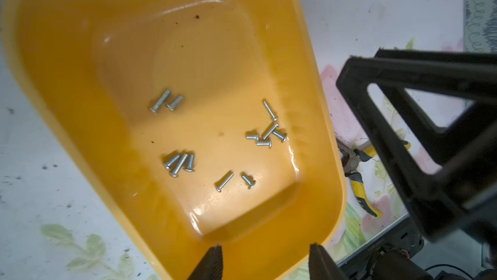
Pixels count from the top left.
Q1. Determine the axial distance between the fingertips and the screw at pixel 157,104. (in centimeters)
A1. 10.4

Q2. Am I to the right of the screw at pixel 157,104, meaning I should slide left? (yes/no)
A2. yes

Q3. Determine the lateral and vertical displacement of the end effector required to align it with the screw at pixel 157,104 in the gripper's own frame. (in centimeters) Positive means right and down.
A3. [-9.3, -4.2]

